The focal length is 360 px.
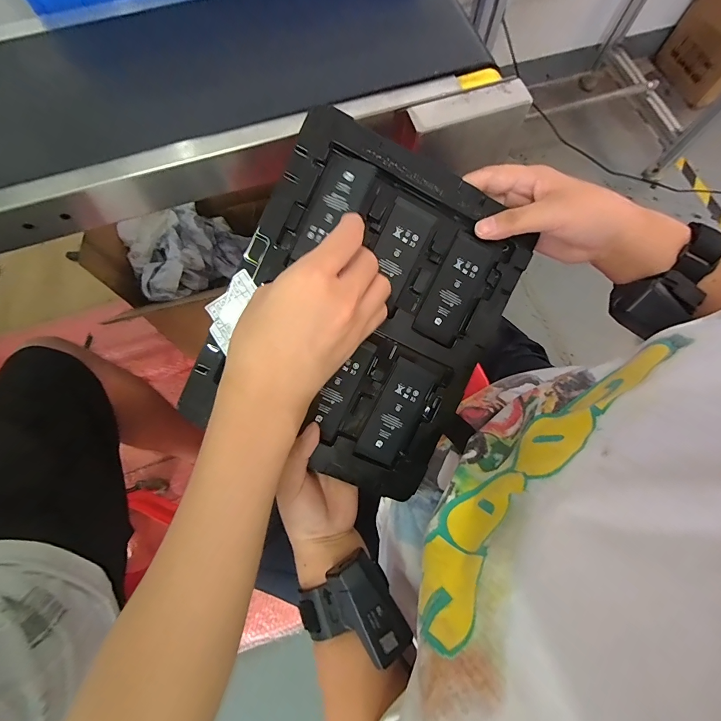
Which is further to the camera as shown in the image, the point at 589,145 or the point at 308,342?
the point at 589,145

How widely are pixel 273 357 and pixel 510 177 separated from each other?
0.806 ft

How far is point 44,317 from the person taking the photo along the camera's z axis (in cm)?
123.1

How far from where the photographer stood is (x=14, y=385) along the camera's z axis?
0.51 meters

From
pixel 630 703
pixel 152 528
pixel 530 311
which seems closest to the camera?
pixel 630 703

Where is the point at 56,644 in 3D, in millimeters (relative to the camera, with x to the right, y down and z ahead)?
(-323, 302, 380)

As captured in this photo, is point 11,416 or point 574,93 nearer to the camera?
point 11,416

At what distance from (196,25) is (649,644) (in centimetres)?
78.8

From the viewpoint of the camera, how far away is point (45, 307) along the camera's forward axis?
1.24 metres

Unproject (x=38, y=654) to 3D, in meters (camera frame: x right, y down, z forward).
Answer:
(-0.323, 0.295, 0.359)

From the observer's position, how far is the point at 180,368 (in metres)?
1.05

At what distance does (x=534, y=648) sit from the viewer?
144 mm

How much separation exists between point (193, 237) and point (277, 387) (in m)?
0.71

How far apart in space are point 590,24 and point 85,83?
5.399 feet

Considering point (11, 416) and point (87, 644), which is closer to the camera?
point (87, 644)

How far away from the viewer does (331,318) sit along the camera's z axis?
0.709ft

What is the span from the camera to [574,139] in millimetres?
1408

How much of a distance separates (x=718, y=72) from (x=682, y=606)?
1986 mm

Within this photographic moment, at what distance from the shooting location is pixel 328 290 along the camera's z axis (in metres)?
0.21

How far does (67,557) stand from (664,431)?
1.972 feet

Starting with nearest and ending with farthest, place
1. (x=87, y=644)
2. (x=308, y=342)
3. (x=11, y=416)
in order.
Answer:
(x=308, y=342) → (x=87, y=644) → (x=11, y=416)

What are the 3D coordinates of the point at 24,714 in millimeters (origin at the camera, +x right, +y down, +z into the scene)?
(-324, 342, 346)

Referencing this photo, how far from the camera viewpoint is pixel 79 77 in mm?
539
